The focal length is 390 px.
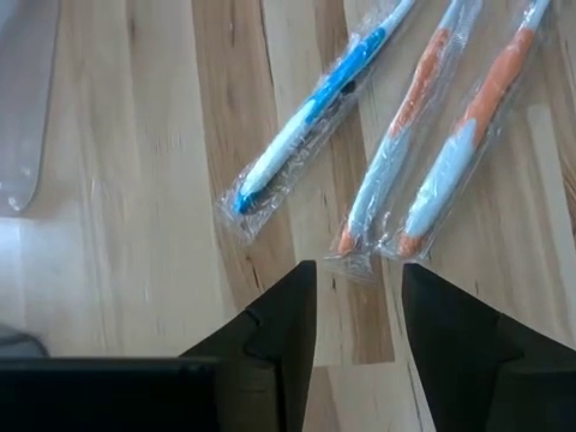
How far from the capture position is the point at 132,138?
0.24m

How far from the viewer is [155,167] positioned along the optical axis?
23.2cm

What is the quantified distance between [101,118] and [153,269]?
0.324 ft

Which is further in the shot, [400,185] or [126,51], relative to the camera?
[126,51]

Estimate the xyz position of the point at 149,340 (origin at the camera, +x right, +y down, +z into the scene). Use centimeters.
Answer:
(-7.7, 7.0, 22.4)

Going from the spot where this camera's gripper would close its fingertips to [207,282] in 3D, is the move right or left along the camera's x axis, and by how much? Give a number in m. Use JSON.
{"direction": "left", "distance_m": 0.064}

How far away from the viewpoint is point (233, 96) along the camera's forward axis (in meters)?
0.22

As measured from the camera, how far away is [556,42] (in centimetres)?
17.0

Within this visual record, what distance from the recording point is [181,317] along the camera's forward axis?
0.718ft

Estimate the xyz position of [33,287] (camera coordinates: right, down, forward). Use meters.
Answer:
(-0.156, 0.044, 0.252)

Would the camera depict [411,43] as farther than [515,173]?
Yes

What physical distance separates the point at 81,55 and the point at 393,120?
19.9cm

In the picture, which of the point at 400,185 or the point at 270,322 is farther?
the point at 400,185

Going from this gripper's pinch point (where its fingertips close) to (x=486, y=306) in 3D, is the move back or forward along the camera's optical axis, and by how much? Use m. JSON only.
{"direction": "back", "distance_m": 0.033}

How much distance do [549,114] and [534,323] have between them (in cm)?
9.6

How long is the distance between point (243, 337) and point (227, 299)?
0.489 ft

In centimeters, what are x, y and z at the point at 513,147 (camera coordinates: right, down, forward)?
(10.6, -3.2, 17.3)

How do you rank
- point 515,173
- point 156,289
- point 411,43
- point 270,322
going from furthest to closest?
point 156,289 → point 411,43 → point 515,173 → point 270,322

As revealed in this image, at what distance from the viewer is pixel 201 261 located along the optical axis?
218 mm

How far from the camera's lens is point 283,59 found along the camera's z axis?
21.2cm

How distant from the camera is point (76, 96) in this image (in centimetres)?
25.4

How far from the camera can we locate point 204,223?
219 millimetres

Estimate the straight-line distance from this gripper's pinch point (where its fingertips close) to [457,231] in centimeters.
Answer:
9.3

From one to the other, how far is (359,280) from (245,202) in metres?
0.07

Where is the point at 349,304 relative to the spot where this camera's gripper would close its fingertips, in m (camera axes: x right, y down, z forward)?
(0.010, 0.024, 0.083)

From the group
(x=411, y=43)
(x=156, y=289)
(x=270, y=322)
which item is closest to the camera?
(x=270, y=322)

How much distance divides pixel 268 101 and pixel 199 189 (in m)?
0.06
